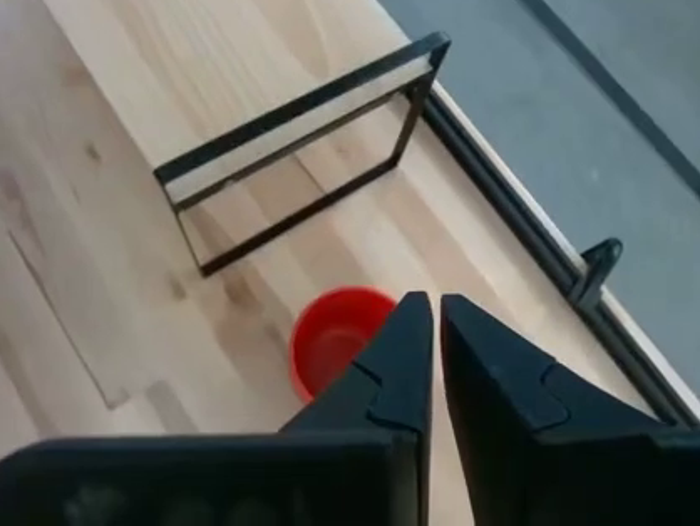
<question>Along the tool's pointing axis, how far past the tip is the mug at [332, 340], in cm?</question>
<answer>26 cm</answer>
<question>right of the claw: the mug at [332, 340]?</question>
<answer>Nope</answer>
